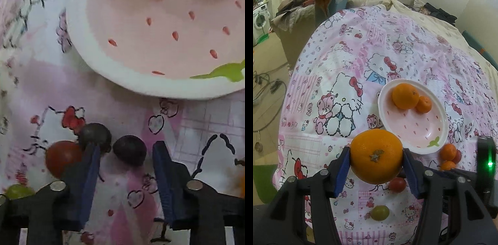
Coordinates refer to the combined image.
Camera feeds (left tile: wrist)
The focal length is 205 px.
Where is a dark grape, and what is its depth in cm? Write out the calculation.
Position in the image: (130, 149)
Endpoints: (114, 142), (145, 157)
Size in pixels = sqrt((145 - 114)^2 + (157 - 142)^2) = 34 px
True size ≈ 2.2 cm
Depth = focal length * true size / size in pixels = 205 * 2.2 / 34 = 13.3 cm
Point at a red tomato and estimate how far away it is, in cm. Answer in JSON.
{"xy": [62, 156], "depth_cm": 13.2}
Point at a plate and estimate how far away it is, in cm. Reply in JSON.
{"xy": [180, 74], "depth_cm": 13.2}
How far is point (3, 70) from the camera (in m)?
0.18
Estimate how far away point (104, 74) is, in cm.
13.1
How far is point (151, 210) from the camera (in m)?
0.12
